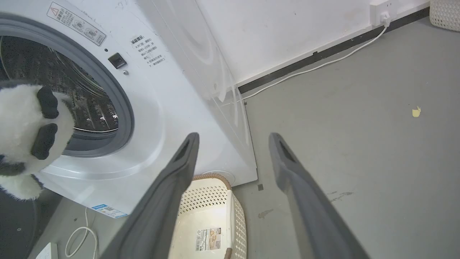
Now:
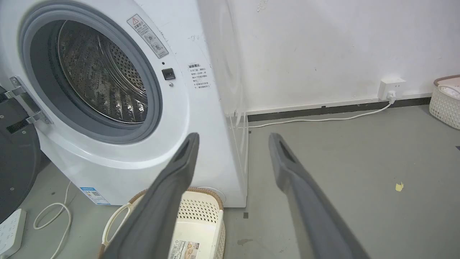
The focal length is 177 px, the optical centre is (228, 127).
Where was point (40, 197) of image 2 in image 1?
[65, 226]
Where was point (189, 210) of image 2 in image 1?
[202, 199]
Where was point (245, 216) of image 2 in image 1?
[260, 188]
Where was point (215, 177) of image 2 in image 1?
[214, 159]
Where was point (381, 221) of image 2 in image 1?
[404, 154]
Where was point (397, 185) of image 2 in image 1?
[414, 111]
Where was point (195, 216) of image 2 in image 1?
[210, 203]
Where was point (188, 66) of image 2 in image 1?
[131, 42]
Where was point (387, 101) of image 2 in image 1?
[382, 25]
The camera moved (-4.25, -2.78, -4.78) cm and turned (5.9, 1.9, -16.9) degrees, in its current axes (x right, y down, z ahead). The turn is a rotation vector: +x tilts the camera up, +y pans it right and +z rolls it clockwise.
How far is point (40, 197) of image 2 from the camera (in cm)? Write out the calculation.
Match in image 1: (65, 226)
Lens distortion: too large to triangulate
Estimated depth ≈ 81.4 cm
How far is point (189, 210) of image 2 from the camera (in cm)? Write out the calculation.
Match in image 1: (202, 199)
Lens distortion: small
Corrected for the turn = (202, 199) rotated by (-5.9, -1.9, 16.9) degrees = (171, 209)
Disparity in x = 171 - 189 = -18 px
Pixels from centre = 171 - 228 = -57 px
Depth = (focal length × move right - pixels from centre × move ahead) / disparity = (177 × (-4.25) - (-57) × (-4.78)) / (-18) = (-752.25 - 272.46) / (-18) = -1024.71 / (-18) = 56.9 cm
